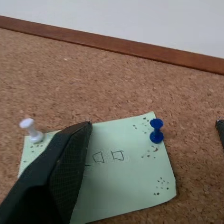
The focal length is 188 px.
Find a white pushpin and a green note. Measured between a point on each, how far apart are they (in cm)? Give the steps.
White pushpin: at (31, 129), depth ≈ 9.6 cm
Green note: at (124, 172), depth ≈ 9.2 cm
Difference in the image plane ≈ 5.3 cm
Depth difference = 9.6 - 9.2 = 0.4 cm
Straight-line distance = √(difference in the image plane² + depth difference²) = √(5.3² + 0.4²) = 5.3 cm
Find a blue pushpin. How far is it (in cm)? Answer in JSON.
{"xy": [156, 130], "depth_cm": 9.6}
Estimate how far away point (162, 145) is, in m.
0.100
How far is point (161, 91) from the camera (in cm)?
12.6
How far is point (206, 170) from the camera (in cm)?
9.2
